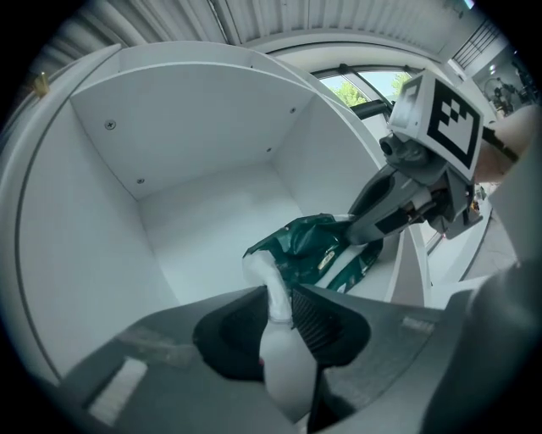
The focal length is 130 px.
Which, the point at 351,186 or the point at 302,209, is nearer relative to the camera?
the point at 351,186

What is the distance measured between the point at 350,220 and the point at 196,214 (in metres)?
0.278

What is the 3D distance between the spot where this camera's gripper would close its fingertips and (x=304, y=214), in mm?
285

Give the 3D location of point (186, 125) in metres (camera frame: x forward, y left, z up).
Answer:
(0.146, 0.132, 0.142)

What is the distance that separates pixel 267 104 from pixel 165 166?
218 millimetres

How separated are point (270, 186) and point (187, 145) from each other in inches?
8.79

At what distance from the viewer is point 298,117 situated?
24.6 centimetres

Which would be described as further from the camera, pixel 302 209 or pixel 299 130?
pixel 302 209

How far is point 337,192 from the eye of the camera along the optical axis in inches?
10.76

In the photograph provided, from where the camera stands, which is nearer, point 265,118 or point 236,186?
point 265,118

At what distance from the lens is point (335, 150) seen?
0.235 m

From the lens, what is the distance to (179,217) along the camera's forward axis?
8.92 inches

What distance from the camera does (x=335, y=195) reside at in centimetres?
27.9

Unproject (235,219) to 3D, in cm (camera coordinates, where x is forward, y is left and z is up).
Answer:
(28.0, 8.8, -0.1)

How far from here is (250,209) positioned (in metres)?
0.304

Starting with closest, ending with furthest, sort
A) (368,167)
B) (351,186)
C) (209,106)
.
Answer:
(209,106) → (368,167) → (351,186)

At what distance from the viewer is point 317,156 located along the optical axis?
0.275 metres

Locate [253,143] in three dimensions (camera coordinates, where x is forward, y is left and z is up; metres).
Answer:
(0.274, 0.049, 0.179)

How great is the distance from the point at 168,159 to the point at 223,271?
23.8 centimetres

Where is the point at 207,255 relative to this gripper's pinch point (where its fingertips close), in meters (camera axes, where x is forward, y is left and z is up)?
(0.123, 0.142, -0.018)

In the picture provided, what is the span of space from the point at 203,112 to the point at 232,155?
135mm

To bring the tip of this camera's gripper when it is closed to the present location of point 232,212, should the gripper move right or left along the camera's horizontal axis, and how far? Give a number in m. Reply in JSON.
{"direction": "left", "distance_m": 0.103}

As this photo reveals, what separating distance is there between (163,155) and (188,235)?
15.5 cm

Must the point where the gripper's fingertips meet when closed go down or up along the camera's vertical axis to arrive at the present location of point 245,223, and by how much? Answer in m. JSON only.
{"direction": "up", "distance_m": 0.045}

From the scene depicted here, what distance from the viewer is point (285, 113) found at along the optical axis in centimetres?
22.0

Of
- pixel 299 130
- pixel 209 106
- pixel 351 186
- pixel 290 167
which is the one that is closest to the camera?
pixel 209 106

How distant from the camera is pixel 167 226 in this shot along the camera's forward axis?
0.210m
